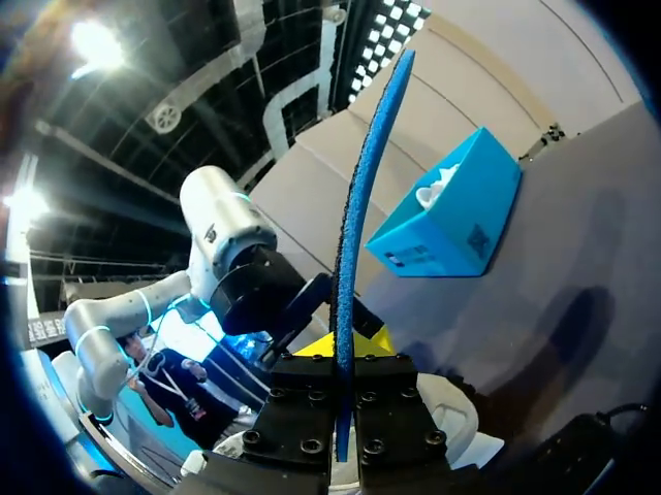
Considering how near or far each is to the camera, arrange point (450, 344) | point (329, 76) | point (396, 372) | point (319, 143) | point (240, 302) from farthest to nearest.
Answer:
1. point (329, 76)
2. point (319, 143)
3. point (450, 344)
4. point (240, 302)
5. point (396, 372)

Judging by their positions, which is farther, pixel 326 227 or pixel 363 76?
pixel 363 76

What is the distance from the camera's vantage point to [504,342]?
178 millimetres

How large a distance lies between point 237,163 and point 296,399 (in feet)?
18.753

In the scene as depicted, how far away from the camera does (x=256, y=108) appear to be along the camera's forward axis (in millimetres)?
3710

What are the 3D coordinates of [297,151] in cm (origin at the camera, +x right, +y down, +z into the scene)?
(-42.9, -92.7, 177.7)

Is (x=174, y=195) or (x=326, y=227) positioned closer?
(x=326, y=227)

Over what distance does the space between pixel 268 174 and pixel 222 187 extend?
1.753 meters

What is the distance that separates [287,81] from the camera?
11.652 feet

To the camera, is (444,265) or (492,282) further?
(444,265)

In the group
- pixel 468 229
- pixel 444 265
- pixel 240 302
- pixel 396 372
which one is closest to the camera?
pixel 396 372

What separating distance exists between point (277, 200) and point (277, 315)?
178.6cm

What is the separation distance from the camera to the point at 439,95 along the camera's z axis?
5.538ft

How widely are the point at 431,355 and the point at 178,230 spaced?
5672 millimetres

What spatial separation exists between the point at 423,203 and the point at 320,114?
571.9 centimetres

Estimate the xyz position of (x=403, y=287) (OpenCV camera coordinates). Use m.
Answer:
(0.153, 0.089, 0.557)

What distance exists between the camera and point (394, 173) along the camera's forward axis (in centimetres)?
192.6

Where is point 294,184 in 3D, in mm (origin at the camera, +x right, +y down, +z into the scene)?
(-443, -610, 1800)

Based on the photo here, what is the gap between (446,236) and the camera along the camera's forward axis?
0.298 meters

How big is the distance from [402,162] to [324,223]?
1.015 meters

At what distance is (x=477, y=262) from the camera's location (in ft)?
0.979

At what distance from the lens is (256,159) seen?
16.265ft

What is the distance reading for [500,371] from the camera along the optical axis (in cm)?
15.6
